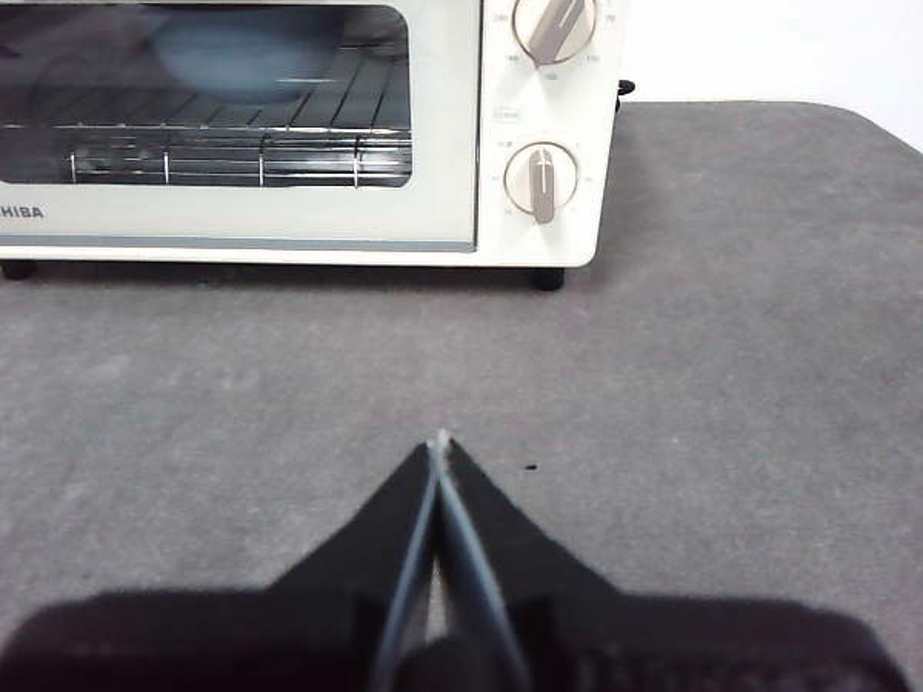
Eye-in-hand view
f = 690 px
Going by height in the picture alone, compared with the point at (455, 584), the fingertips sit higher.
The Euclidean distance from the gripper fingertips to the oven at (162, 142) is 28.5cm.
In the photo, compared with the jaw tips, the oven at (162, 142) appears higher.
